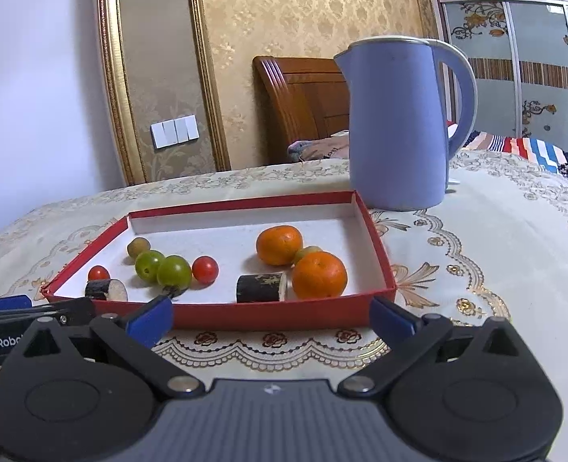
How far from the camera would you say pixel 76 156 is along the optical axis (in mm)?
843

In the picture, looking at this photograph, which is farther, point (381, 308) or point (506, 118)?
point (506, 118)

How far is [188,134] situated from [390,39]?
2.864 feet

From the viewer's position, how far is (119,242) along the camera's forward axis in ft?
1.19

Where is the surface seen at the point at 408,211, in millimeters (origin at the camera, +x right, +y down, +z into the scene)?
(167, -26, 377)

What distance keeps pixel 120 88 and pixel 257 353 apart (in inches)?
38.20

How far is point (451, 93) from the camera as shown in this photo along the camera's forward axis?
2.83 m

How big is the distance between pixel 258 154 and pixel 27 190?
96.2 cm

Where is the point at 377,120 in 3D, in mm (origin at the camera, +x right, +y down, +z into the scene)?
(122, -142, 357)

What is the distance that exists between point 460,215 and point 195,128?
0.96 metres

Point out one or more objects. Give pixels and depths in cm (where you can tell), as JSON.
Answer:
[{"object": "small yellowish fruit", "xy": [306, 252]}, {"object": "tall blue kettle", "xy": [400, 128], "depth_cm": 34.6}, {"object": "red tray", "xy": [271, 313], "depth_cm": 20.1}]

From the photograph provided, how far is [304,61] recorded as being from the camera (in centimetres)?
127.9

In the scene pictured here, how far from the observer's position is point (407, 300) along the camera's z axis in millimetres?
223

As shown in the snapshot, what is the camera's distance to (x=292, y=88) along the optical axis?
122.9 centimetres

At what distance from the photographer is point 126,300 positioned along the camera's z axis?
248mm

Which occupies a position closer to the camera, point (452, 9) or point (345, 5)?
point (345, 5)

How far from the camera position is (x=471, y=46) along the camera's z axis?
7.864 ft

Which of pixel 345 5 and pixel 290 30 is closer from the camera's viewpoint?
pixel 290 30
